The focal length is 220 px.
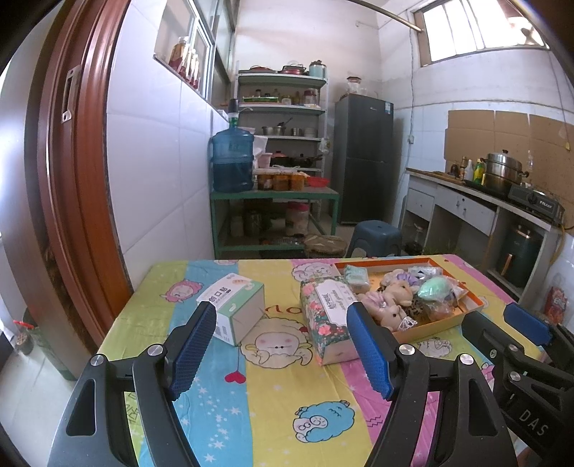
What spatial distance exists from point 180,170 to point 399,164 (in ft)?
8.00

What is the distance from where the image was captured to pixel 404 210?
1.55 m

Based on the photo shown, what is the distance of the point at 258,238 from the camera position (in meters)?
1.91

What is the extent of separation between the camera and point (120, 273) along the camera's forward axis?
376 millimetres

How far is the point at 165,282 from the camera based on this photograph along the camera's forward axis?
1.455 ft

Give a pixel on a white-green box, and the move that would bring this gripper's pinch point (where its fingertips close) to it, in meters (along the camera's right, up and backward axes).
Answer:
(233,311), offset (-0.067, -0.054, -0.156)

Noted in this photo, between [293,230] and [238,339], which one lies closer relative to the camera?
[238,339]

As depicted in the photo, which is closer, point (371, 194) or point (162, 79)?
point (162, 79)

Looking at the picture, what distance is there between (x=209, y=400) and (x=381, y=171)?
2596 millimetres

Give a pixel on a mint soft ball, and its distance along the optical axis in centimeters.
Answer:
(432,289), 32.2 centimeters

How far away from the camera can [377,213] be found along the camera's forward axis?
2.48m

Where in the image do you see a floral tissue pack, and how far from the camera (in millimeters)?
(328, 316), 293 millimeters

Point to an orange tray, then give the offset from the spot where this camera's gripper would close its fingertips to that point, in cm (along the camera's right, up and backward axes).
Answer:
(445, 325), offset (29.5, -11.0, -17.3)

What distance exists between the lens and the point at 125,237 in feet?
1.31

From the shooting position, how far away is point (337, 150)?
238.3 cm

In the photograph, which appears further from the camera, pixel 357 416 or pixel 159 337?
pixel 159 337

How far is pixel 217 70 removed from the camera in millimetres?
1654

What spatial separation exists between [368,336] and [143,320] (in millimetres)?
392

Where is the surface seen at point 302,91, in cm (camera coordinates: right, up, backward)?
(24.4, 189.6, -225.0)

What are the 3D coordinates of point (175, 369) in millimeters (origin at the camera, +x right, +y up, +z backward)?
(-39, -45, -65)

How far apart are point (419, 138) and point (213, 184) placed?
209.9 cm
